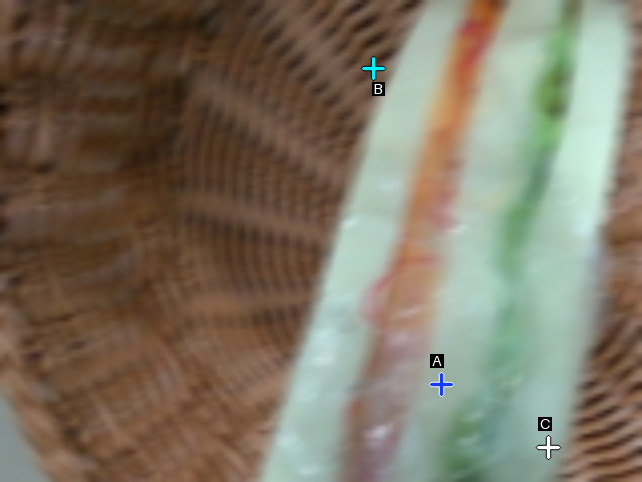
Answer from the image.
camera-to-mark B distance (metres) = 0.189
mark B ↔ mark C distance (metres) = 0.111
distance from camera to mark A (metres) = 0.126
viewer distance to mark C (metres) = 0.124
